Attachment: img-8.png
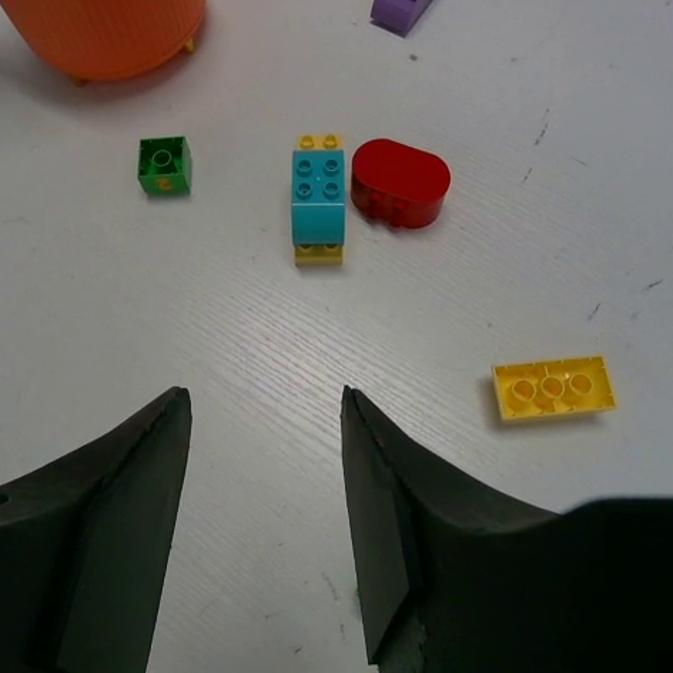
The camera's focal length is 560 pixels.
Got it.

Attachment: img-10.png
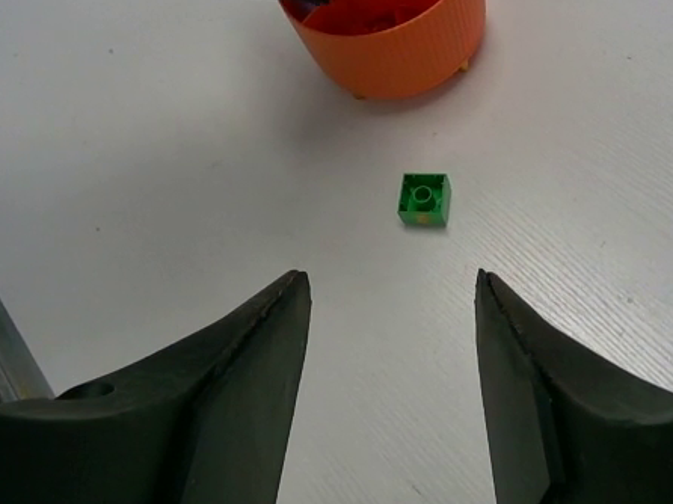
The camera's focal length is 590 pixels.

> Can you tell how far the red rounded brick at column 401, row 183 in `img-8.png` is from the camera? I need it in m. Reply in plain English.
The photo places the red rounded brick at column 401, row 183 in `img-8.png` at a depth of 0.35 m.
